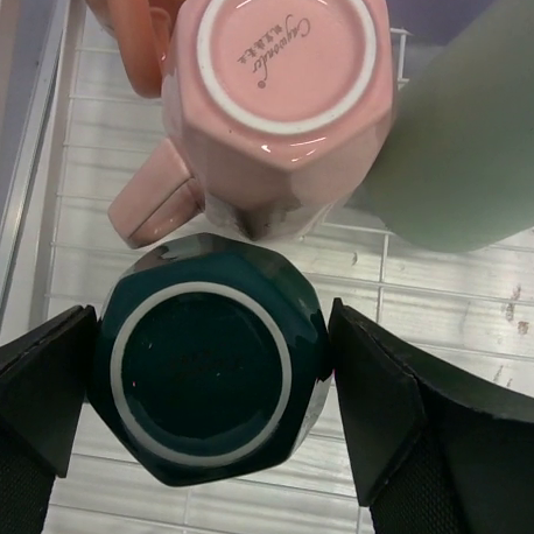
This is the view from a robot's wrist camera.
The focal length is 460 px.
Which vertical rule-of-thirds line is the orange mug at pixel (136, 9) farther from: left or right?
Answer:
Right.
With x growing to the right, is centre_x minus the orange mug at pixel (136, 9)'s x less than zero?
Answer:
No.
